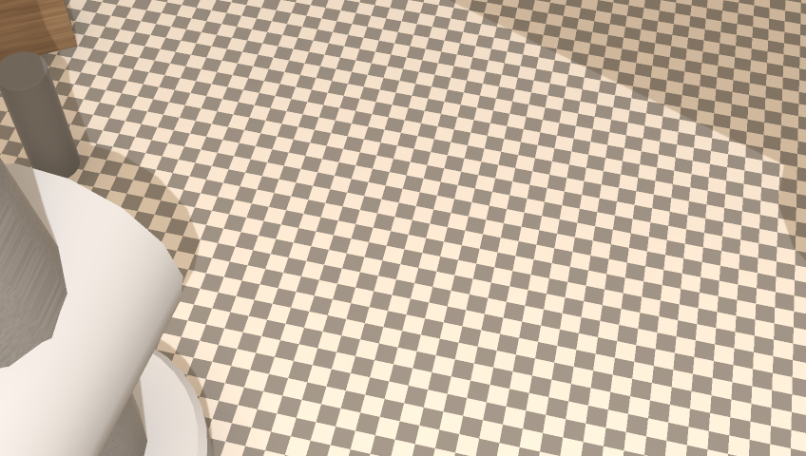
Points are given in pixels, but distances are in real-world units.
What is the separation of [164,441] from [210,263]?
0.131 m

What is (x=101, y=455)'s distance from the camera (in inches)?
18.87

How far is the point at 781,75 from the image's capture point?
73.4 cm

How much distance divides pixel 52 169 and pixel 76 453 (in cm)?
28.3

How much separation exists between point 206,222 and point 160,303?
200 mm

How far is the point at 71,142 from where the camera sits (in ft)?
2.164

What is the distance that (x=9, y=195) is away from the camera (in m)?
0.382

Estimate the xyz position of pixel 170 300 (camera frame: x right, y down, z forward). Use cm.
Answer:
(-9.9, 3.1, 46.6)

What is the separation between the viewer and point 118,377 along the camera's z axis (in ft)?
1.435

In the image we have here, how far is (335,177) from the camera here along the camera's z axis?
677 mm

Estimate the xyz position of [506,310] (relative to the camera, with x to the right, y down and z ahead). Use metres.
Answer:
(0.059, 0.047, 0.625)

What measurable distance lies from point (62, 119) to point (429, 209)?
22.3 centimetres

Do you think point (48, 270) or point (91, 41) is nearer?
point (48, 270)

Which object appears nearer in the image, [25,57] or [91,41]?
[25,57]

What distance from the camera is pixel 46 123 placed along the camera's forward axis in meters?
0.628

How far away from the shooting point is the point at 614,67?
735 mm

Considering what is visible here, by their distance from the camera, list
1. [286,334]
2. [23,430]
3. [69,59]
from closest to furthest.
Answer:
1. [23,430]
2. [286,334]
3. [69,59]

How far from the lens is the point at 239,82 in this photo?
0.720m

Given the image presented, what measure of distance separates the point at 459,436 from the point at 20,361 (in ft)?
0.837

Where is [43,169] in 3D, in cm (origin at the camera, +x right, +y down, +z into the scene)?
(-21.7, -3.5, 65.9)

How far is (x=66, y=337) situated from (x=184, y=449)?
5.51 inches

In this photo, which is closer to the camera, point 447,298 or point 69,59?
point 447,298

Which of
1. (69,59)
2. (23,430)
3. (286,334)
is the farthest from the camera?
(69,59)
